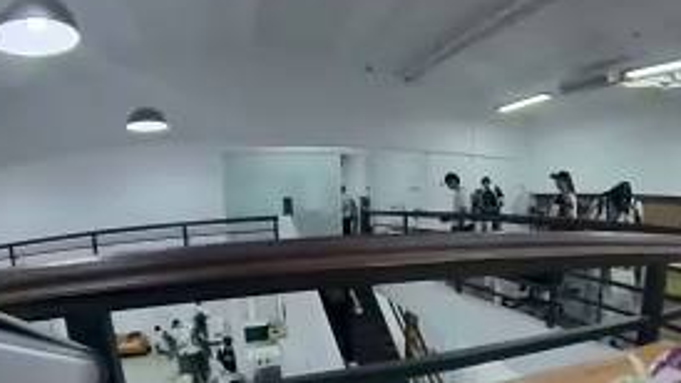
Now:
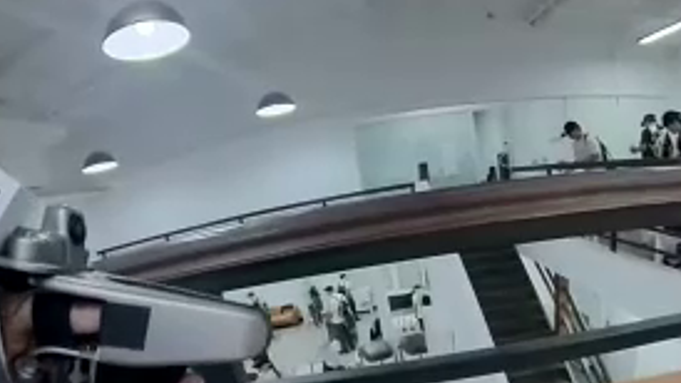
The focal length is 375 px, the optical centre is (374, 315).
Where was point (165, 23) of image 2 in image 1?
[57, 23]
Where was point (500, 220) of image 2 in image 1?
[359, 266]
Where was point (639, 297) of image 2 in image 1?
[478, 331]
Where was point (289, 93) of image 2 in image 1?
[162, 111]
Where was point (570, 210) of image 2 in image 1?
[423, 260]
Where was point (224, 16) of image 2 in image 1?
[114, 19]
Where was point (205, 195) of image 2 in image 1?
[59, 205]
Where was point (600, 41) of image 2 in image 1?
[464, 104]
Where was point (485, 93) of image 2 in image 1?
[354, 139]
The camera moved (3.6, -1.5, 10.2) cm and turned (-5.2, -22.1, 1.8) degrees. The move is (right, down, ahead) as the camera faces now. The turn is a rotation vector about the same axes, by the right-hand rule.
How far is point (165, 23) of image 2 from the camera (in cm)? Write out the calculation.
In image 1: (57, 23)
Lens distortion: too large to triangulate
Depth by eye: about 163.3 cm
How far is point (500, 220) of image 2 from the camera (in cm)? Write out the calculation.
In image 1: (359, 266)
Lens distortion: small
Without the rotation = (359, 266) rotated by (5.2, 22.1, -1.8) degrees = (508, 224)
Shift in x = 508 - 500 = 8 px, too small to triangulate
Depth by eye: about 42.7 cm
